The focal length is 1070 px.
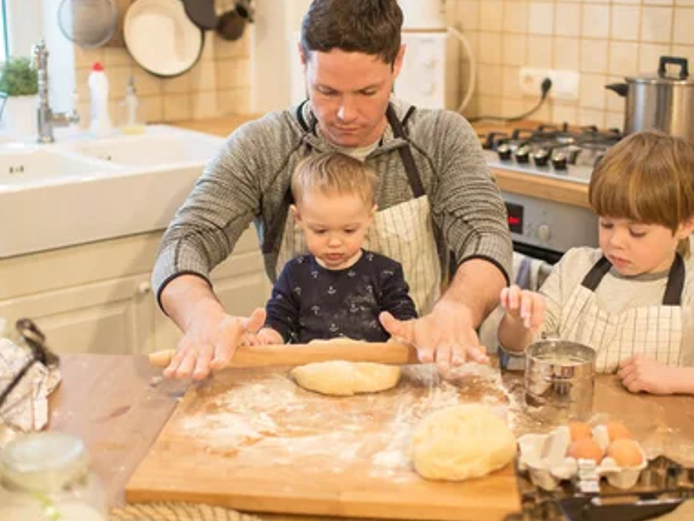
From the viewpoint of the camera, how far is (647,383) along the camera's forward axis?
1404mm

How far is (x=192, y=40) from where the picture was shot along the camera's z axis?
10.5 ft

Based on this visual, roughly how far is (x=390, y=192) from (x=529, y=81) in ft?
4.74

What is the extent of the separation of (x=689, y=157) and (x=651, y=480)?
25.1 inches

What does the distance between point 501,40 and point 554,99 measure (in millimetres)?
256

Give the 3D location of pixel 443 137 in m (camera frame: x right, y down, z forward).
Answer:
(0.17, -0.22, 1.90)

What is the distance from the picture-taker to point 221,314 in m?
1.53

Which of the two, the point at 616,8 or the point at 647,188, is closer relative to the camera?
the point at 647,188

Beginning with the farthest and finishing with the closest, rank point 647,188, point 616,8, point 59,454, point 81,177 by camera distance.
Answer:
point 616,8, point 81,177, point 647,188, point 59,454

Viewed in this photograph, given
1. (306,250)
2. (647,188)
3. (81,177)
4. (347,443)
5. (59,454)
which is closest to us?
(59,454)

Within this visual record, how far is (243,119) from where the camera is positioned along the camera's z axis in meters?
3.32

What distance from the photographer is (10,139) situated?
2876 mm

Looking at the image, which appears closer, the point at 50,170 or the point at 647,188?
the point at 647,188

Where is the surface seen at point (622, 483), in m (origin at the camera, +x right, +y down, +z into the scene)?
(0.29, 0.23, 1.13)

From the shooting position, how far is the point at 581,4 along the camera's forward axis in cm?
302

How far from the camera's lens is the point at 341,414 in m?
1.33

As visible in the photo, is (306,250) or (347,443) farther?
(306,250)

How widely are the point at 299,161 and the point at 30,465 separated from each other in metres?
0.96

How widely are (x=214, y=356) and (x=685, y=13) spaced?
1899 millimetres

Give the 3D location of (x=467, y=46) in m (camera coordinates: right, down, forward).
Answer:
(0.35, -0.62, 3.13)

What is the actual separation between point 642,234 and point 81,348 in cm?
140

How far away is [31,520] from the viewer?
1002mm

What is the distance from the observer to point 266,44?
332cm
